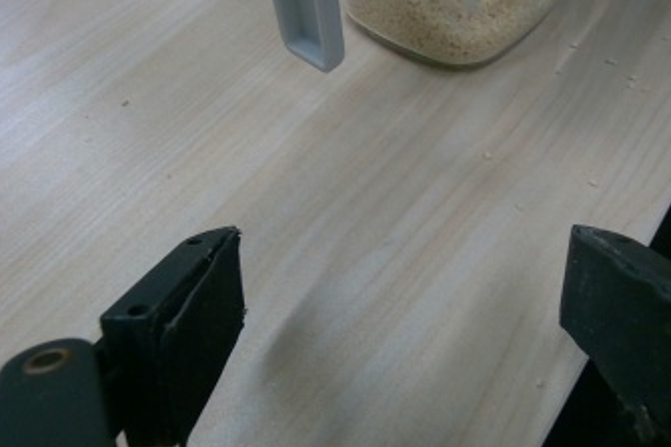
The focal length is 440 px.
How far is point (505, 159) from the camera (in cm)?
13.6
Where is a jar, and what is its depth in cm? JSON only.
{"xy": [449, 21], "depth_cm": 14.0}
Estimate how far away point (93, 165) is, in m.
0.151
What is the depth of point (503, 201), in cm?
12.9
